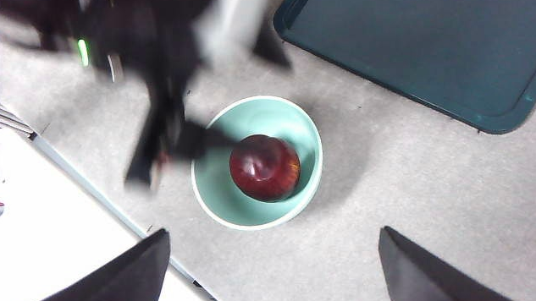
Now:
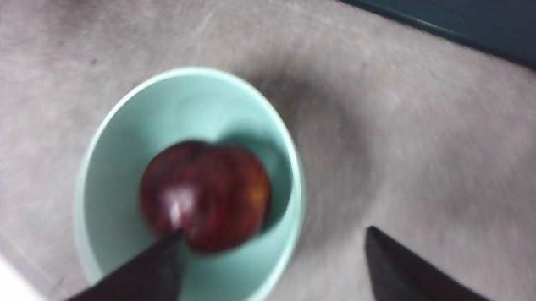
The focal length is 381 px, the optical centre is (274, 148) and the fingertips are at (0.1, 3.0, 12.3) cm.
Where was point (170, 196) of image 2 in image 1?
[249, 159]
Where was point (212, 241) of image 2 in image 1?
[269, 186]
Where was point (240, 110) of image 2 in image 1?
[288, 122]
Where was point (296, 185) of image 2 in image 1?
[316, 166]
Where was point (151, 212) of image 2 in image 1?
[237, 169]
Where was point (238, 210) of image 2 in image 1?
[285, 171]
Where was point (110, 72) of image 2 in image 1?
[200, 99]
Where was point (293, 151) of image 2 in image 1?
[319, 146]
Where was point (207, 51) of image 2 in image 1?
[265, 92]
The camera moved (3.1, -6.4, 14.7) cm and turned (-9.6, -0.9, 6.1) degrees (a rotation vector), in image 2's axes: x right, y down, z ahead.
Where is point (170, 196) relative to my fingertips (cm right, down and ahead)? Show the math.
Same point in image 1: (249, 159)
Lens distortion: small
Without the rotation = (249, 159) rotated by (9.6, 0.9, -6.1) degrees = (253, 97)
Disparity in y = 97 - 196 = -99 px
Pixels from centre = 97 - 148 = -51 px
Depth = (focal length * move down - pixels from centre * move ahead) / disparity = (381 * (-6.4) - (-51) * 14.7) / (-99) = (-2438.4 - (-749.7)) / (-99) = -1688.7 / (-99) = 17.1 cm
Right of the camera = (x - centre x) * depth / focal length = (170 - 274) * 17.1 / 381 = -4.7 cm
Down from the camera = (y - centre y) * depth / focal length = (196 - 148) * 17.1 / 381 = 2.2 cm
From the fingertips = (right, down, depth) - fingertips = (-4.7, 2.2, 17.1) - (0.1, 3.0, 12.3) = (-4.8, -0.8, 4.8) cm
Between the fingers? no
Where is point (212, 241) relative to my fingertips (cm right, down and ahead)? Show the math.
Same point in image 1: (269, 186)
Lens distortion: small
Without the rotation = (269, 186) rotated by (9.6, 0.9, -6.1) degrees = (276, 122)
Disparity in y = 122 - 241 = -119 px
Pixels from centre = 122 - 148 = -26 px
Depth = (focal length * move down - pixels from centre * move ahead) / disparity = (381 * (-6.4) - (-26) * 14.7) / (-119) = (-2438.4 - (-382.2)) / (-119) = -2056.2 / (-119) = 17.3 cm
Right of the camera = (x - centre x) * depth / focal length = (212 - 274) * 17.3 / 381 = -2.8 cm
Down from the camera = (y - centre y) * depth / focal length = (241 - 148) * 17.3 / 381 = 4.2 cm
From the fingertips = (right, down, depth) - fingertips = (-2.8, 4.2, 17.3) - (0.1, 3.0, 12.3) = (-2.9, 1.2, 5.0) cm
Between the fingers? no
